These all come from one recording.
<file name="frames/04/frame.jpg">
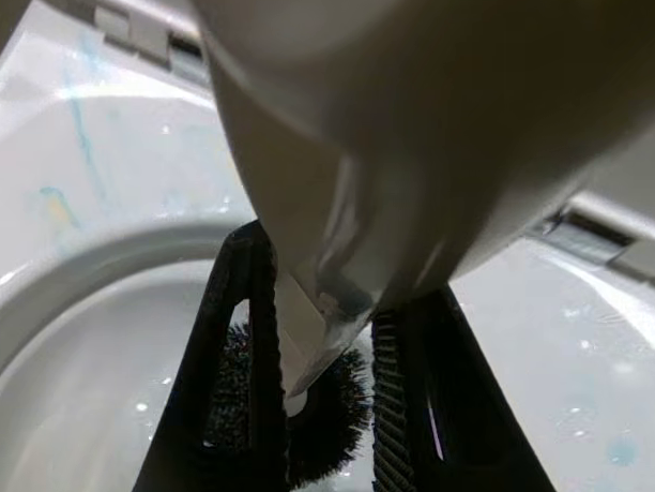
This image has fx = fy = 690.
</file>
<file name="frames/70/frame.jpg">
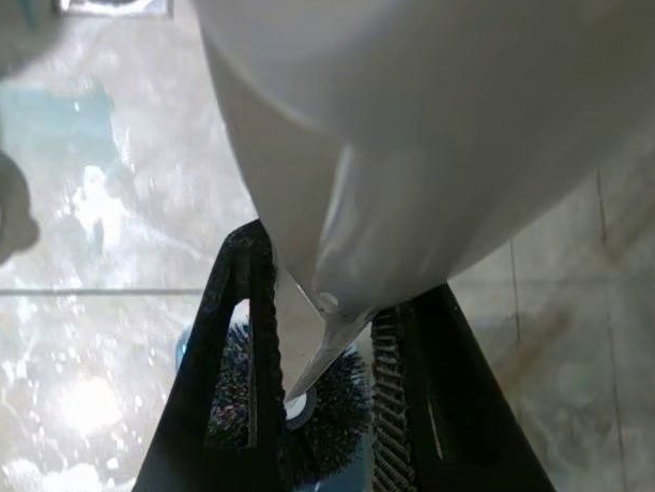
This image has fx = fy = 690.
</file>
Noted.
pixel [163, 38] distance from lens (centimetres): 58.6
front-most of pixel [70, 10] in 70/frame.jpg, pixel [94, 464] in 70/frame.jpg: pixel [94, 464] in 70/frame.jpg
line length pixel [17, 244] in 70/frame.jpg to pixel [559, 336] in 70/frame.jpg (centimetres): 44.1
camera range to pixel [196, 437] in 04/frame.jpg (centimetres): 8.2
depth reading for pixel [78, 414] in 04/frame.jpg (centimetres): 41.6
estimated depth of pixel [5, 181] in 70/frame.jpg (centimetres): 52.8
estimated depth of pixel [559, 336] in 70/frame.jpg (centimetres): 58.3
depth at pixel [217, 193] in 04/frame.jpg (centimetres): 33.7
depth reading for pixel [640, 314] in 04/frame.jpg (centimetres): 33.8
